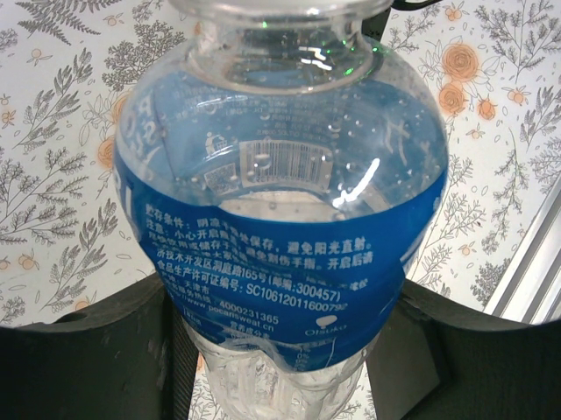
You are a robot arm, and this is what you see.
Input: Depth estimate for the spot at x=256, y=335, please.
1. 57 mm
2. 37 mm
3. 133 mm
4. 87 mm
Output: 1.
Input: From this vantage point, how far off is the spot at x=406, y=391?
1. 78 mm
2. 169 mm
Output: 1.
Input: What distance separates the spot at x=99, y=377 from the camera?
1. 62 mm
2. 31 mm
Output: 1.
Input: Please report the distance between the lens and the spot at x=192, y=351.
1. 119 mm
2. 69 mm
Output: 1.
Input: is the spot at x=122, y=277 behind the spot at x=496, y=407 depth-wise
1. Yes
2. No
Output: 1.
Input: Does the spot at x=491, y=26 fall at a range of less than 200 mm from the camera?
1. Yes
2. No
Output: 2.
Input: Any idea how far the spot at x=122, y=277 is from the spot at x=406, y=391?
1. 2834 mm
2. 605 mm
3. 1310 mm
4. 280 mm
Output: 4.
